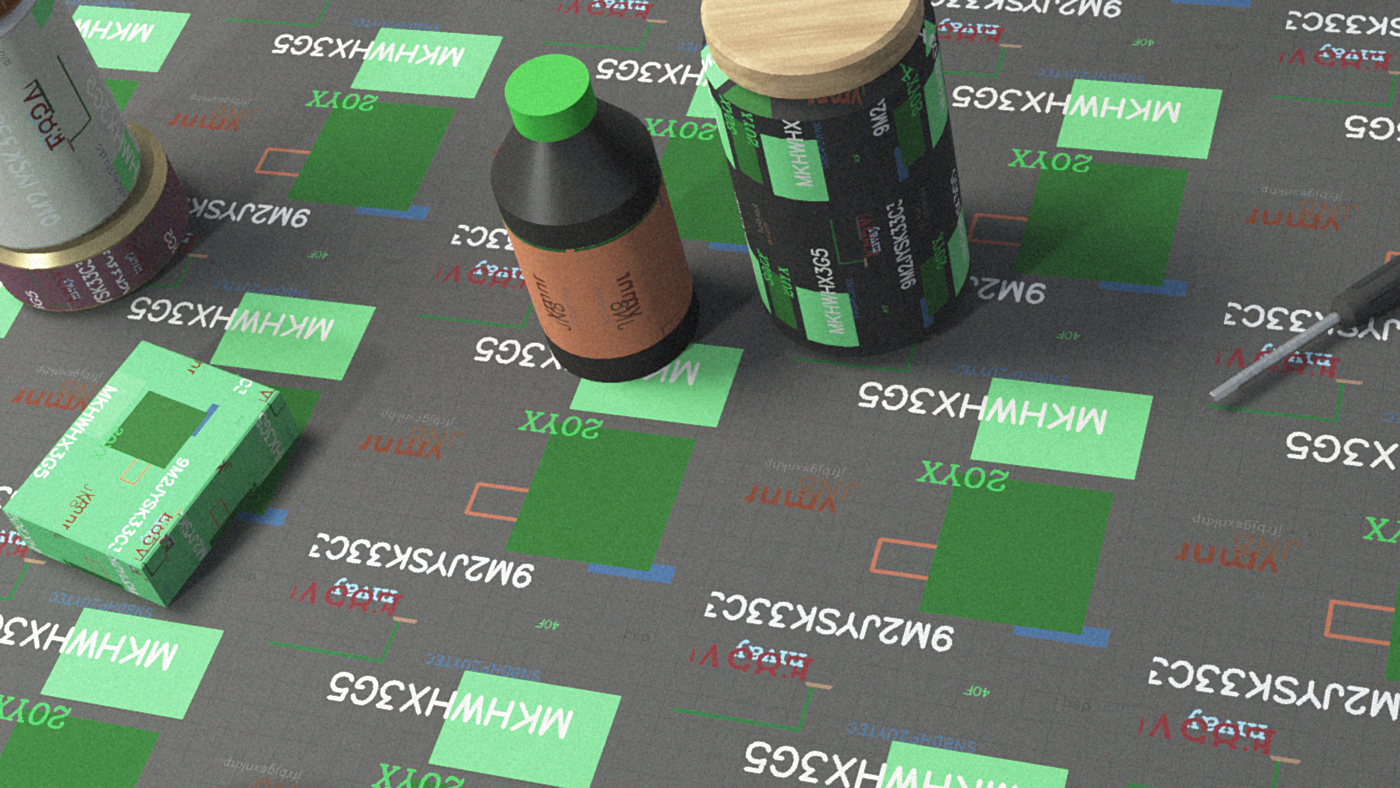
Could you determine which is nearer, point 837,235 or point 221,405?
point 837,235

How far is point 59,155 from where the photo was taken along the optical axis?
3.085 feet

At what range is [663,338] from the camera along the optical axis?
912 millimetres

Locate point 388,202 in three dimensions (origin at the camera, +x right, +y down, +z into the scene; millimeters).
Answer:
(-129, -80, 1005)

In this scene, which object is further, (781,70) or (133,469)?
(133,469)

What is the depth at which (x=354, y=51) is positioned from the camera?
3.505ft

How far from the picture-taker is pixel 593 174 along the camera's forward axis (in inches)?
33.41

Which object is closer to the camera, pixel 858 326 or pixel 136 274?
pixel 858 326

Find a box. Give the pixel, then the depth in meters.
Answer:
(153, 472), 0.900 meters

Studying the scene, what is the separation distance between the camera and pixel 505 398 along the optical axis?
0.927 metres

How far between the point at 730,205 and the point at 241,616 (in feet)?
0.829

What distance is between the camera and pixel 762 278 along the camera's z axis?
89.7cm

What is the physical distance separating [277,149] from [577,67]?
0.783 feet

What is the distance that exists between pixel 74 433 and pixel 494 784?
22.8 centimetres

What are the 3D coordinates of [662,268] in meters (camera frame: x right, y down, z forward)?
(-0.014, -0.046, 0.890)

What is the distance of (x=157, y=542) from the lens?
0.879m

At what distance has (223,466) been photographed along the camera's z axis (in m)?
0.898

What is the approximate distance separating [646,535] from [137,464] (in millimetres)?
195
